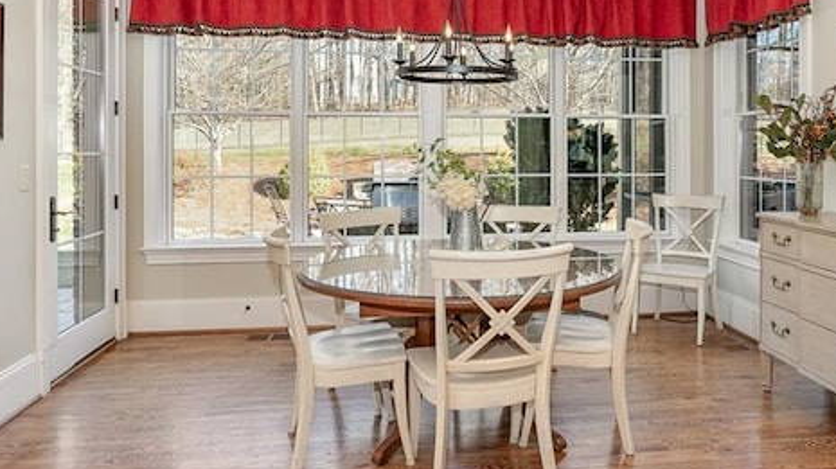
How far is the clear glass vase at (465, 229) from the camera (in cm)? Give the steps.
Endpoints: (465, 208), (465, 250)
True size ≈ 19.3 cm
Size in pixels = 250 − 208 = 42 px
Focal length ≈ 700 px
Depth = focal length × true size ÷ size in pixels = 700 × 19.3 ÷ 42 = 321.7 cm
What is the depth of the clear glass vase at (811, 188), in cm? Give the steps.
Endpoints: (810, 161), (810, 216)
True size ≈ 27.0 cm
Size in pixels = 216 − 161 = 55 px
Depth = focal length × true size ÷ size in pixels = 700 × 27.0 ÷ 55 = 343.6 cm
